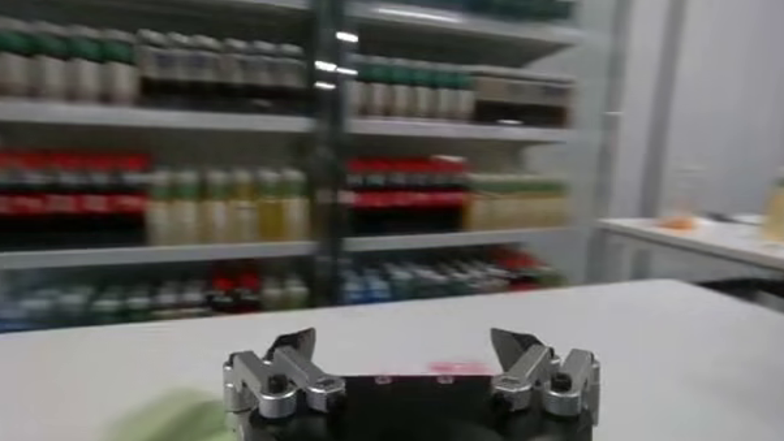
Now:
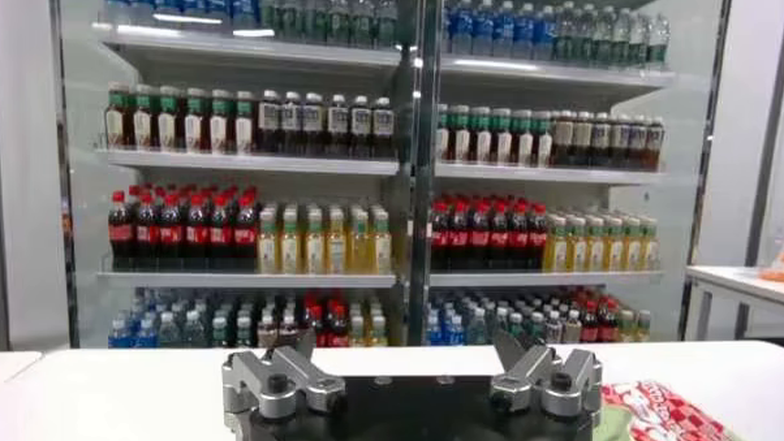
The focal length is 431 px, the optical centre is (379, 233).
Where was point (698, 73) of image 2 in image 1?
[603, 31]
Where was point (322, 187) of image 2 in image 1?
[223, 146]
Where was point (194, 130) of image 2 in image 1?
[60, 78]
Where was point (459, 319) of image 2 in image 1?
[382, 285]
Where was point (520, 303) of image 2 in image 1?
[441, 265]
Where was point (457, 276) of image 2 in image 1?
[377, 239]
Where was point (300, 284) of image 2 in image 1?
[202, 256]
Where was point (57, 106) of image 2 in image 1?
out of view
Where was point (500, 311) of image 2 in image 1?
[422, 274]
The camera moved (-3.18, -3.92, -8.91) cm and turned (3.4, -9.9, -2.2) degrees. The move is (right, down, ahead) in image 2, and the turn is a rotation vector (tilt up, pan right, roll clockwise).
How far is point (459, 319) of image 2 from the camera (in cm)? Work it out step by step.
In image 1: (382, 285)
Lens distortion: small
Without the rotation = (382, 285) rotated by (-3.4, 9.9, 2.2) degrees = (455, 314)
Disparity in y = 314 - 319 = -5 px, too small to triangulate
Depth by eye ≈ 146.2 cm
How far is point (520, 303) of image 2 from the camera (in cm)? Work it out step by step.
In image 1: (441, 265)
Lens distortion: small
Without the rotation = (441, 265) rotated by (-3.4, 9.9, 2.2) degrees = (519, 297)
Disparity in y = 297 - 303 = -6 px, too small to triangulate
Depth by eye ≈ 162.1 cm
